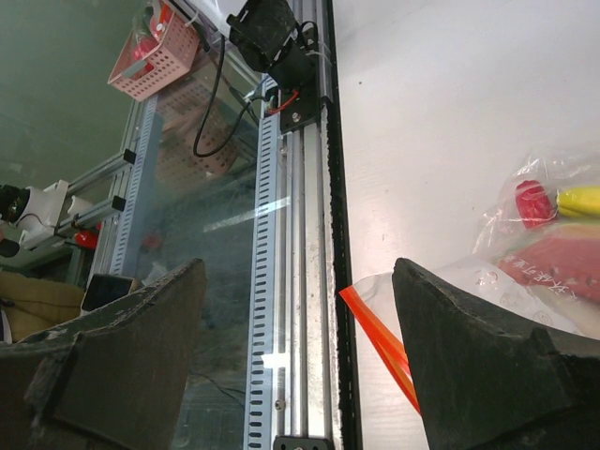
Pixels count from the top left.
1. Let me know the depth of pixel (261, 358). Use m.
Estimated at 0.451 m.
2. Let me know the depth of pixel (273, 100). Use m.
Estimated at 0.621 m.
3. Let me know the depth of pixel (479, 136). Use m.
Estimated at 0.397 m.
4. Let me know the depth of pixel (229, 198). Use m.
Estimated at 0.600 m.
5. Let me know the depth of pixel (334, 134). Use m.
Estimated at 0.531 m.
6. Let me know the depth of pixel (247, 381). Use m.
Estimated at 0.451 m.
